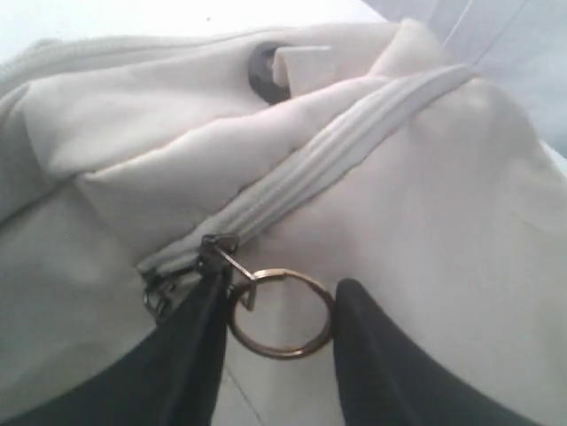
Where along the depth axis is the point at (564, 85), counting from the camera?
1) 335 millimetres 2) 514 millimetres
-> 2
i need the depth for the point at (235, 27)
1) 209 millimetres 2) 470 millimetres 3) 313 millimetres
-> 2
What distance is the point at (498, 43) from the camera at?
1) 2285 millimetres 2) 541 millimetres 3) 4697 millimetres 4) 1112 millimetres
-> 2
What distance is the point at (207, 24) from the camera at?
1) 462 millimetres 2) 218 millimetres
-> 1
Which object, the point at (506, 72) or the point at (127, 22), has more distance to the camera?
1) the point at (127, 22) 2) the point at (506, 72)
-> 2
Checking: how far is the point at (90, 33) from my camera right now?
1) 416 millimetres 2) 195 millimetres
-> 1
